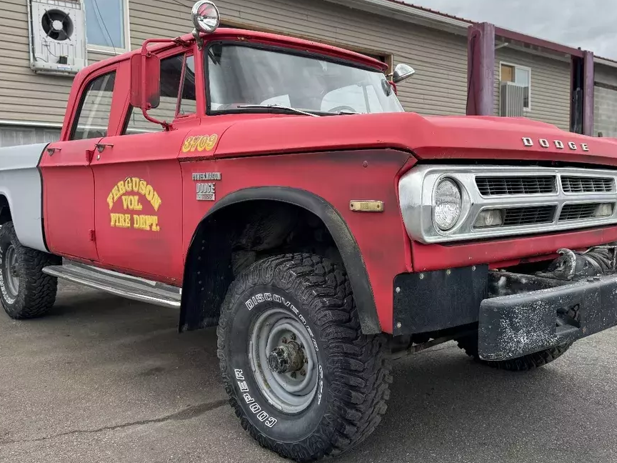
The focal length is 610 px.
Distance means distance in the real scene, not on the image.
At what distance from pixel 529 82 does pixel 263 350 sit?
15.8 m

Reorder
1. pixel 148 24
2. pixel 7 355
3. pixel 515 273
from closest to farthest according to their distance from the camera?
pixel 515 273 → pixel 7 355 → pixel 148 24

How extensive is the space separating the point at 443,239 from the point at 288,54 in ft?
6.25

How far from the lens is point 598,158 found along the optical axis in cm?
308

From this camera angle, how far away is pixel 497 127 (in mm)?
2566

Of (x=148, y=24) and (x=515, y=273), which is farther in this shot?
(x=148, y=24)

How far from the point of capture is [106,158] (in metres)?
4.08

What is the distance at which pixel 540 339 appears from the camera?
2250 millimetres

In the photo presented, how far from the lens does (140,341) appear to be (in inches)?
193

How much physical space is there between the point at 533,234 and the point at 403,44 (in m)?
11.5

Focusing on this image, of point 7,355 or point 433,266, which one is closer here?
point 433,266

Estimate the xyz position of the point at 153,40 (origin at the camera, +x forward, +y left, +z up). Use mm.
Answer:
(3753, 949, 1174)

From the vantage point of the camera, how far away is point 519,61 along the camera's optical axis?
16.3 metres

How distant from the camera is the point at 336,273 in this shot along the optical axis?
2.69 metres

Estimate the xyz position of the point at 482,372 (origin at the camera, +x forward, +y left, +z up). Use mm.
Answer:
(4014, -1164, -944)

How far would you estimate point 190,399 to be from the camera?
3591 mm

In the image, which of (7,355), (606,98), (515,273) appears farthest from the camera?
(606,98)

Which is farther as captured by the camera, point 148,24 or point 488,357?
point 148,24

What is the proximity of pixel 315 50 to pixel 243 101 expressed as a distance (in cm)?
71

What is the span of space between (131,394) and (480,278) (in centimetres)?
229

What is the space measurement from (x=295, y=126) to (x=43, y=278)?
146 inches

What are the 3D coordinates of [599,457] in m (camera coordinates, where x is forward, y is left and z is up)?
(2.76, -1.35, -1.05)

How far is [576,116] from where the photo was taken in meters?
9.93
